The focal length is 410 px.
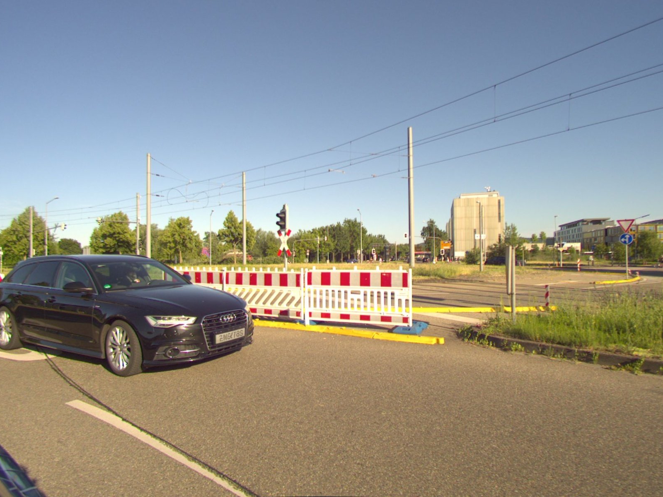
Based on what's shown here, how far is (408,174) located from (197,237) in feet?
194

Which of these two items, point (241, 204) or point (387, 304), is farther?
point (241, 204)

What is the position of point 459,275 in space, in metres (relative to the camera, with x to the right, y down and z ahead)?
(6.54, 1.35, 21.34)

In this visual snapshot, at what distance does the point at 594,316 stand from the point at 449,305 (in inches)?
134

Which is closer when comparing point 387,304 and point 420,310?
point 420,310

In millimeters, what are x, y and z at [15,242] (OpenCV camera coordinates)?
(-50104, -921, 64515)

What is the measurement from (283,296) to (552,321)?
777 cm

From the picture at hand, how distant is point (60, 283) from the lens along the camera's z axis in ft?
21.6

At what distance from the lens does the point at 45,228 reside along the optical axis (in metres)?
65.8

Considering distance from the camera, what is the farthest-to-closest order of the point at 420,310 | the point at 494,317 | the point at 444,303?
1. the point at 444,303
2. the point at 420,310
3. the point at 494,317

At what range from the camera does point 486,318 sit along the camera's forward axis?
820cm

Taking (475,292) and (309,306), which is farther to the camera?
(475,292)

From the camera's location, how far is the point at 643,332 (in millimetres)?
5320

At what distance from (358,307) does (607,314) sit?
4678mm

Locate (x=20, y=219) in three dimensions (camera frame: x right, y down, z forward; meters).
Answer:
(-48.74, -4.40, 63.85)

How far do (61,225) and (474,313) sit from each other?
59057 mm

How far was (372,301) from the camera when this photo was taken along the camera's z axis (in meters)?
11.0

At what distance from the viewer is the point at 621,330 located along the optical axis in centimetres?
545

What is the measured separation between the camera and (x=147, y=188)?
100 ft

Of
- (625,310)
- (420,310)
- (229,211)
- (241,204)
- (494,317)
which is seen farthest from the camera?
(229,211)

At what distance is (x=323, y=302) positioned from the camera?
10965 millimetres

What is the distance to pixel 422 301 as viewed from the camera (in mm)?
10949

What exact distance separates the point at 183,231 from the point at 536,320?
238 ft
